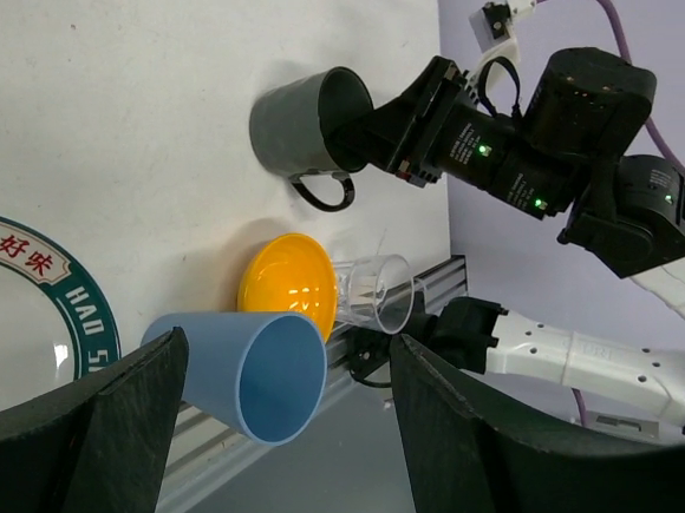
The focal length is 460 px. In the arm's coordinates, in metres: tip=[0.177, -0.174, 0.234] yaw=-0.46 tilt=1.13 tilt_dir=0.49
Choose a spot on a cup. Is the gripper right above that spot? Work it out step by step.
Cup: pixel (237, 372)
Spot straight below the gripper: (26, 300)
Error right in the picture ≈ 0.070 m
Error up in the picture ≈ -0.039 m
Picture right, in the arm's axes = (cos(yaw), sin(yaw)) = (cos(-0.46), sin(-0.46)) = (0.896, -0.444)
Picture up, in the arm's axes = (-sin(yaw), cos(yaw)) = (0.444, 0.896)
Move = error right * picture right + error up * picture up = 0.070 * (0.896, -0.444) + (-0.039) * (0.444, 0.896) = (0.045, -0.066) m
Target = tip + move = (0.177, -0.174) + (0.045, -0.066) = (0.222, -0.240) m
Length of the move = sqrt(0.045^2 + (-0.066)^2) = 0.080 m
Lined up (within 0.02 m)? 0.080 >= 0.02, so no
